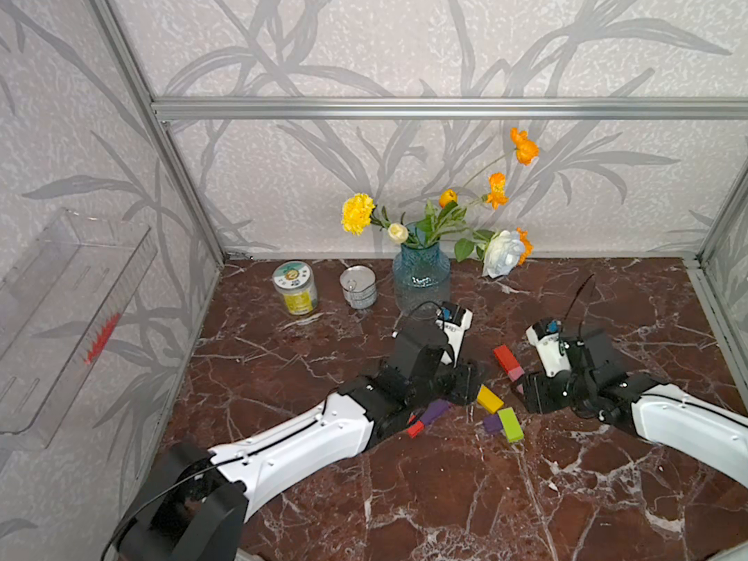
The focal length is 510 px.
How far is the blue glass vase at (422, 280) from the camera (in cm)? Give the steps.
Physical size: about 11.7 cm
Edges: (394, 280), (451, 280)
Size in pixels = 451 - 394 = 57 px
Depth = focal length * physical size / size in pixels = 510 * 11.7 / 57 = 104.7 cm
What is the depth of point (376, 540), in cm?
82.6
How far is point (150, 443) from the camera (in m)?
0.99
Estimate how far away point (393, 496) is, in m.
0.87
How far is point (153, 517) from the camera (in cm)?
44.5
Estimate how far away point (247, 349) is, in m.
1.07
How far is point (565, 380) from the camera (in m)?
0.78
